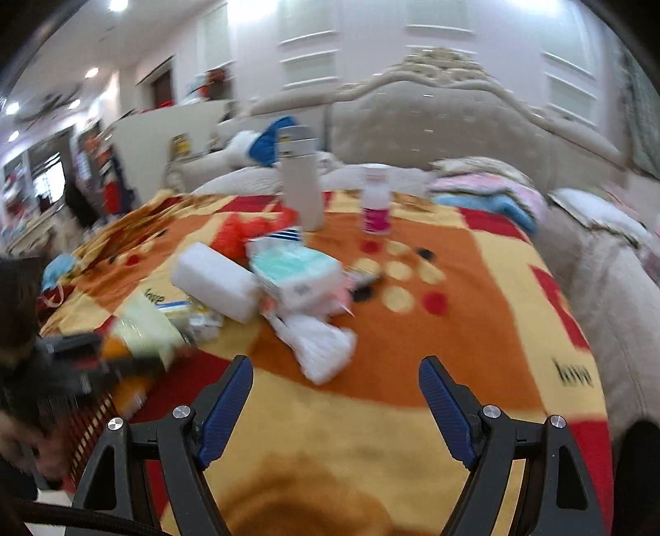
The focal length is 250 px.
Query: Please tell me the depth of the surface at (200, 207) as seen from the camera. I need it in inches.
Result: 24
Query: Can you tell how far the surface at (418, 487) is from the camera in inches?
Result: 5
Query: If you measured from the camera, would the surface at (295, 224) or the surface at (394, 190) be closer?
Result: surface at (295, 224)
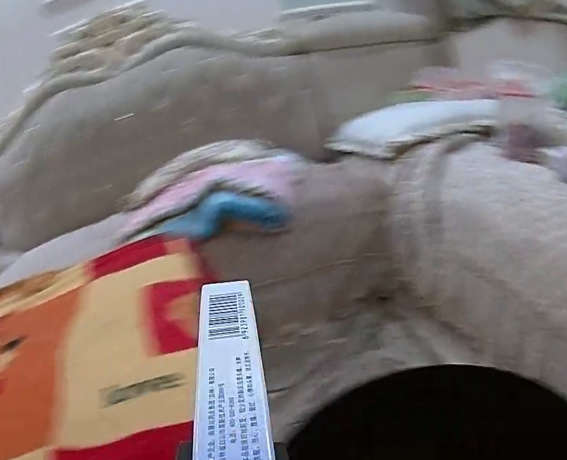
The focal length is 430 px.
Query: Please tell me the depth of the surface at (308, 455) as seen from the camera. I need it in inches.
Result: 9
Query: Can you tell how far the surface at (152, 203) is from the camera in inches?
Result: 47
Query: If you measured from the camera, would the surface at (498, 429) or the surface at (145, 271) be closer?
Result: surface at (498, 429)
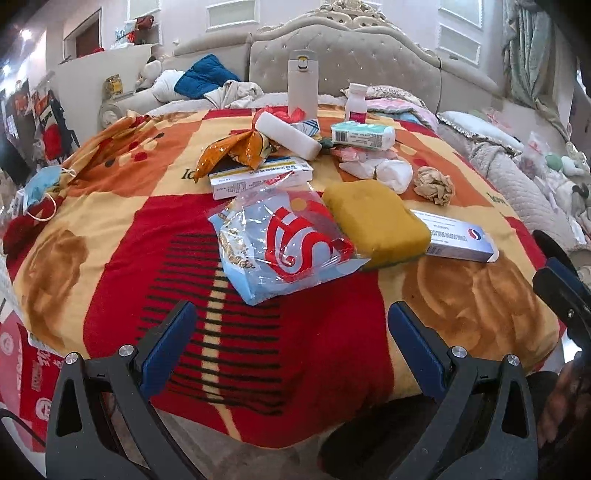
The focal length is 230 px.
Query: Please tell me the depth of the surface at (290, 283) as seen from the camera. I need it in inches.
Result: 6
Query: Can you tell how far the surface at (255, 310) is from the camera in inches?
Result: 6
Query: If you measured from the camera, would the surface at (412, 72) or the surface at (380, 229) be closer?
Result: surface at (380, 229)
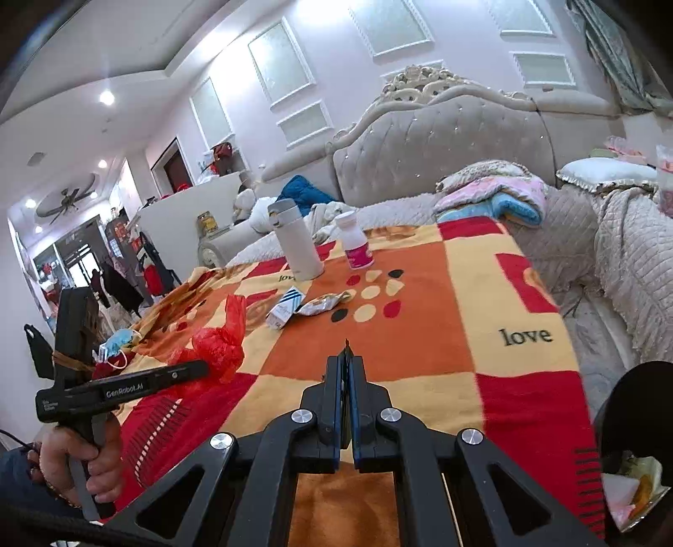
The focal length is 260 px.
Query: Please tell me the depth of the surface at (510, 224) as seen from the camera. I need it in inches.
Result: 32
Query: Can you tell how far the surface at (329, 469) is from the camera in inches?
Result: 3
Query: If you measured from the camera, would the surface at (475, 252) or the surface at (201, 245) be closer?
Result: surface at (475, 252)
